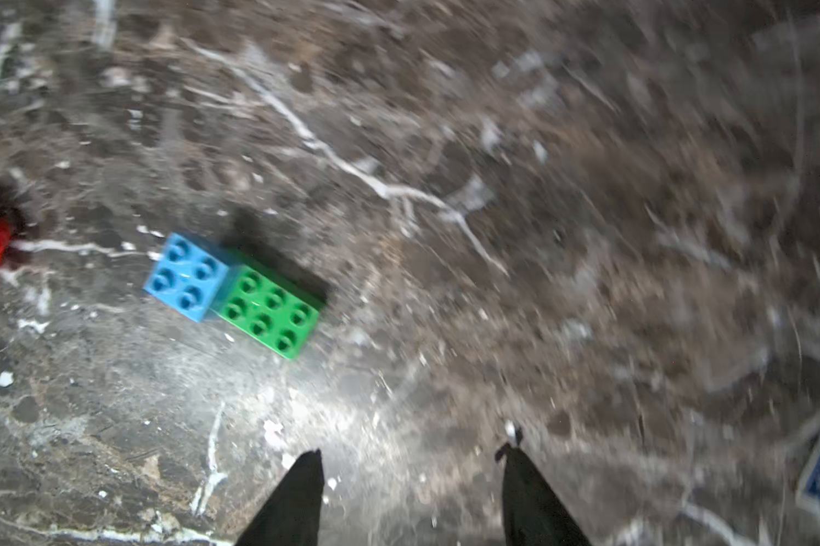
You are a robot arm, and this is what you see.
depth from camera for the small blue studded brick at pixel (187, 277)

The depth is 0.188 m.

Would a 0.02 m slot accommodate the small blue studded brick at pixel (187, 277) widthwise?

nope

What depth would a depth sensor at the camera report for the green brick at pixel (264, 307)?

Approximately 0.207 m.

